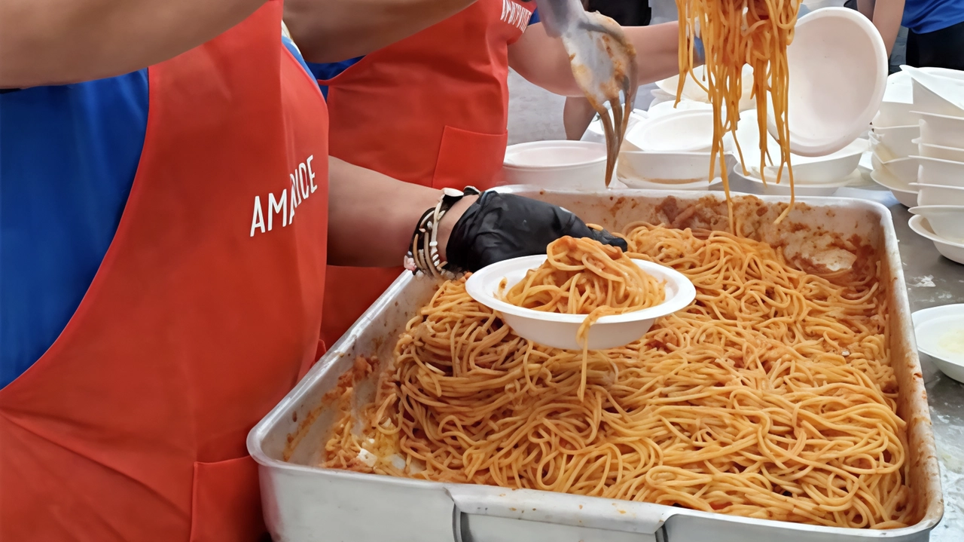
estimated depth of the stack of foam bowls @ <803, 166>: 1091 mm.
measured depth of the black latex glove @ <513, 231>: 828 mm.
distance from camera to the foam plate @ <571, 322>: 677 mm.
the beaded bracelet @ <430, 237> camera depth: 836 mm.
